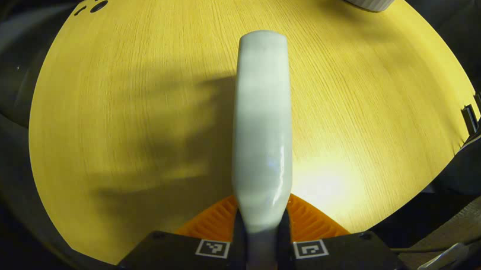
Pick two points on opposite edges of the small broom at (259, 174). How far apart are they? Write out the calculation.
Physical size ≈ 3.4 cm
Edges: (232, 174), (292, 174)
Size in pixels = 292 − 232 = 60 px
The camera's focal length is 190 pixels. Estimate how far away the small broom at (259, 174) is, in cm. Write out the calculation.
Distance from the camera = focal length × physical size / size in pixels = 190 × 3.4 / 60 = 10.8 cm
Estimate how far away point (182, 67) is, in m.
0.213
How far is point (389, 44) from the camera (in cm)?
27.6
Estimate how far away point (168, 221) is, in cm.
15.9
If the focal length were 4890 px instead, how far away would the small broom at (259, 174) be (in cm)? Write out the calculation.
Distance from the camera = focal length × physical size / size in pixels = 4890 × 3.4 / 60 = 277.1 cm
